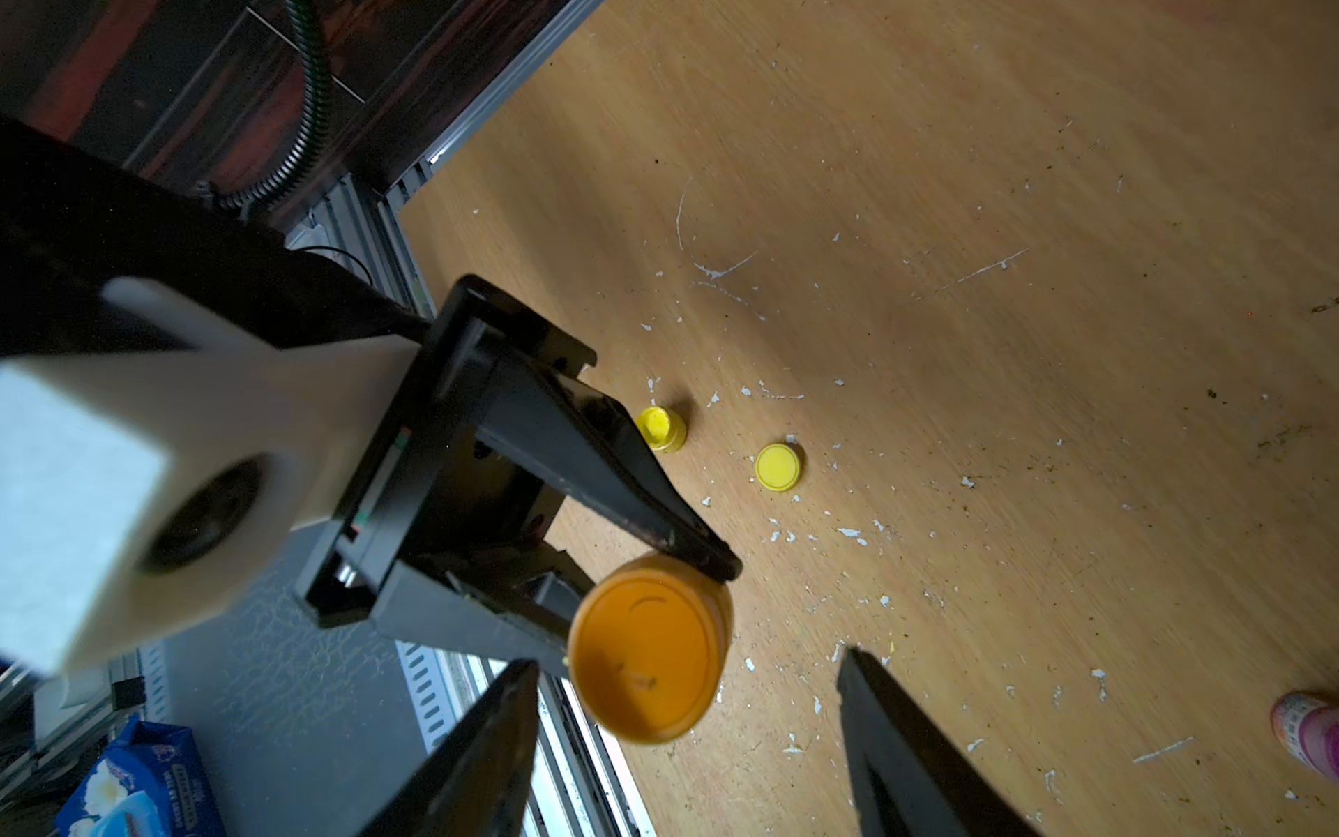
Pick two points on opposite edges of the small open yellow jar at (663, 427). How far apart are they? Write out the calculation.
Physical size ≈ 3.9 cm
Edges: (651, 406), (676, 451)
Size in the image = √((676 − 651)² + (451 − 406)²) = 51 px
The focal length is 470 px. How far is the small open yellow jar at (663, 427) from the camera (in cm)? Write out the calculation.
Distance from the camera = focal length × physical size / size in the image = 470 × 3.9 / 51 = 35.9 cm
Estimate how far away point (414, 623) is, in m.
0.122
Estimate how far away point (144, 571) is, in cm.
5.9
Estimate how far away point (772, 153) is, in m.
0.392
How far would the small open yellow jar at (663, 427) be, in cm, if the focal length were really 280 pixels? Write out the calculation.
Distance from the camera = focal length × physical size / size in the image = 280 × 3.9 / 51 = 21.4 cm
